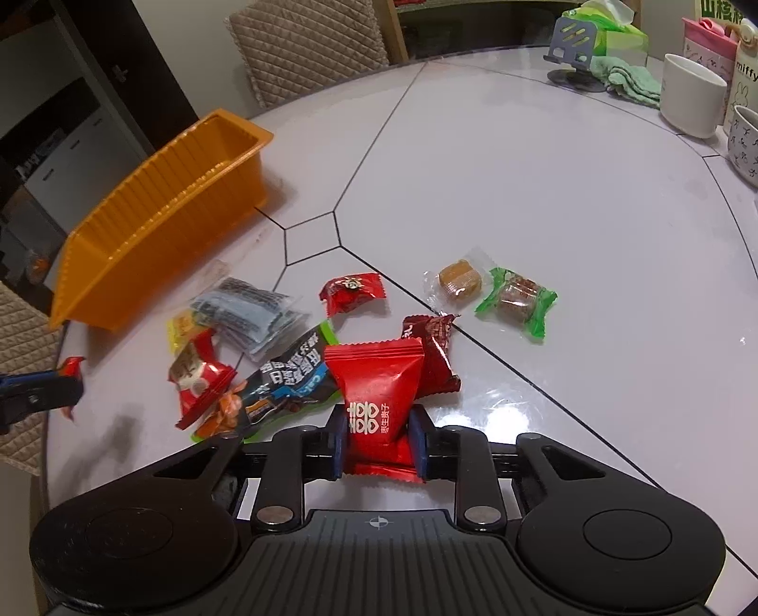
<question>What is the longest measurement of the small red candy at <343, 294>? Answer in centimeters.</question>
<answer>My estimate is 3.8 centimeters.</answer>
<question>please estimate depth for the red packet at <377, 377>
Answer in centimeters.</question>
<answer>About 14.1 centimeters from the camera.</answer>
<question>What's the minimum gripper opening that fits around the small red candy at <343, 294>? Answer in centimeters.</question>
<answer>The small red candy at <343, 294>: about 2.0 centimeters.</answer>
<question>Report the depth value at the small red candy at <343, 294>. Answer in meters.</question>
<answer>0.214 meters or so.</answer>
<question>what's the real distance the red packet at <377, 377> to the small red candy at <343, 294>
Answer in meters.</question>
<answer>I get 0.086 meters.</answer>
